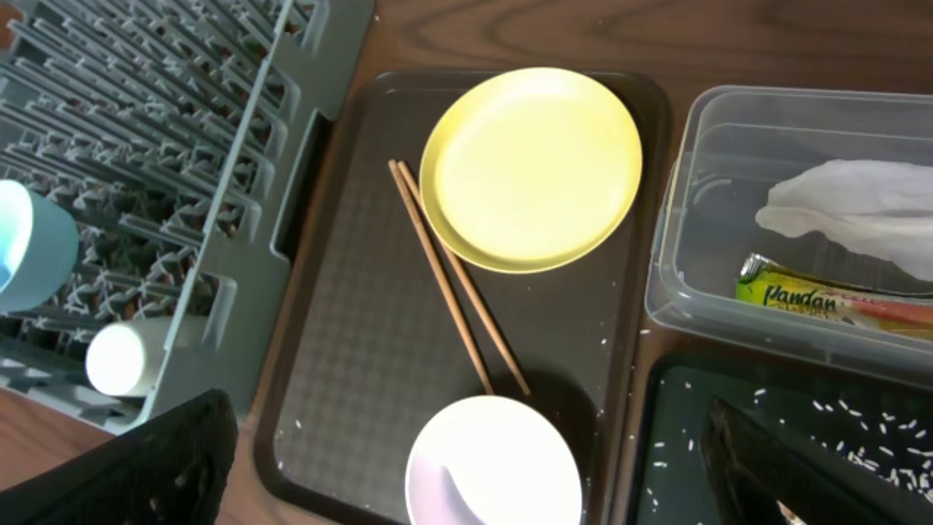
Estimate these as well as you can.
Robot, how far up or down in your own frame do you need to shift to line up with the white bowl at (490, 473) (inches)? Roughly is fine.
8 inches down.
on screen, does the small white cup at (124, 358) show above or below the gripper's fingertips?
Above.
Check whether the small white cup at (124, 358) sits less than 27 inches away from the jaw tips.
Yes.
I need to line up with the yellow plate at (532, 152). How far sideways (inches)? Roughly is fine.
2 inches to the right.
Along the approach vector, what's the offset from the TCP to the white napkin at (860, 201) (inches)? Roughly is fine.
9 inches.
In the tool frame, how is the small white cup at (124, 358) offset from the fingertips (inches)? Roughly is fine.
10 inches to the left; 6 inches down; 9 inches forward.
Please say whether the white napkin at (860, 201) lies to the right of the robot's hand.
Yes.
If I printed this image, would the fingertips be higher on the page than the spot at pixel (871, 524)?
Yes.
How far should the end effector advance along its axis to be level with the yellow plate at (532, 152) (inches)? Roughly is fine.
14 inches.
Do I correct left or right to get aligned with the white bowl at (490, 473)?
Right.
